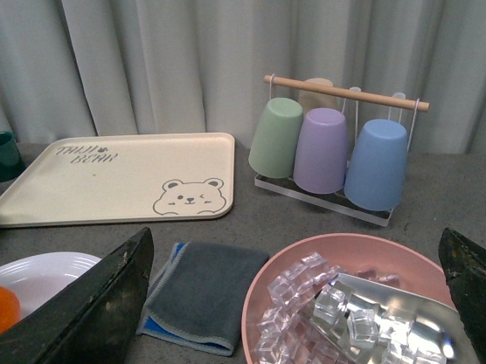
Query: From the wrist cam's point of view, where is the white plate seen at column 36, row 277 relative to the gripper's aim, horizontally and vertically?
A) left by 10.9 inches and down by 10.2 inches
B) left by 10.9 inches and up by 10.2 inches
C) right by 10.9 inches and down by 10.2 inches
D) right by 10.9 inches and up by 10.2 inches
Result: A) left by 10.9 inches and down by 10.2 inches
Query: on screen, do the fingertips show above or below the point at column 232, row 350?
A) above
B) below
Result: A) above
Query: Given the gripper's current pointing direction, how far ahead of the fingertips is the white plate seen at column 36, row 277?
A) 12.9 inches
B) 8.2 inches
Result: B) 8.2 inches
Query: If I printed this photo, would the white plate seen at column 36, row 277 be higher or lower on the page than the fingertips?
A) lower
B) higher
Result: A) lower
